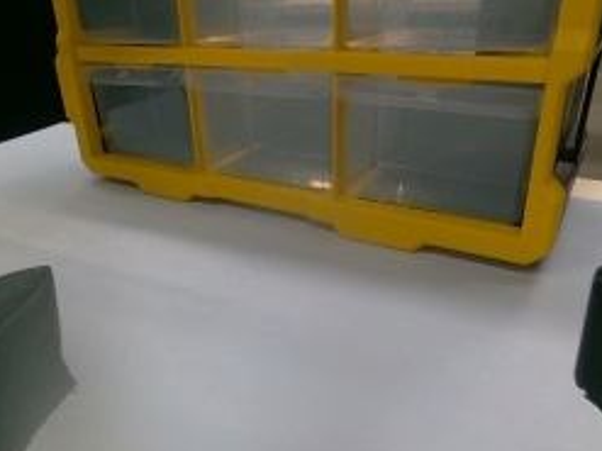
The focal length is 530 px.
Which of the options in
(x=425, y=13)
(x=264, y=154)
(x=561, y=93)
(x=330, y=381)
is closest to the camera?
(x=330, y=381)

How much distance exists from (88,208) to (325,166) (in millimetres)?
201

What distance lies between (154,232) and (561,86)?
10.65 inches

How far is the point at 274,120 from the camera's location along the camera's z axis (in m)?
0.378

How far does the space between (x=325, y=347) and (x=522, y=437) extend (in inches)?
3.70

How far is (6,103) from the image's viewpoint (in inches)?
42.32

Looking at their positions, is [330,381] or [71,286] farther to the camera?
[71,286]

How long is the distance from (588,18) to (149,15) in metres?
0.291

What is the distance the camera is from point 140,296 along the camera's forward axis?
306 millimetres

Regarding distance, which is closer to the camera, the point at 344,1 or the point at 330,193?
the point at 344,1

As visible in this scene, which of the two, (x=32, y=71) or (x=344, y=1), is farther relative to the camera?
(x=32, y=71)

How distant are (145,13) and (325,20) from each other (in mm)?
155

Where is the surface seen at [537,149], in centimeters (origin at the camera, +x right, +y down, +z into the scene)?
(12.4, -4.0, 28.9)

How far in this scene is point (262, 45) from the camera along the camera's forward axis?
35.8 centimetres

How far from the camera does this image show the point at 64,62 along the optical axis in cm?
44.5

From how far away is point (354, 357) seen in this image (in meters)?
0.254

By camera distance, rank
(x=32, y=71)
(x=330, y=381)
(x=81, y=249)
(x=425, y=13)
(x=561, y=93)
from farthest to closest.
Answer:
(x=32, y=71)
(x=81, y=249)
(x=425, y=13)
(x=561, y=93)
(x=330, y=381)

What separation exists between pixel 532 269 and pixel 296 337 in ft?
0.504

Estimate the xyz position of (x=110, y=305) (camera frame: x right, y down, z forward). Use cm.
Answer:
(-10.9, 4.6, 29.7)

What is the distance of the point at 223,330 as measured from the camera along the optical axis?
0.899 feet

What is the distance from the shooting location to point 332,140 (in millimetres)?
354

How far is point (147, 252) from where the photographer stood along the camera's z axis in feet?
1.163

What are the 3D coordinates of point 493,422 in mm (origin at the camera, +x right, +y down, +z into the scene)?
(77, 80, 215)
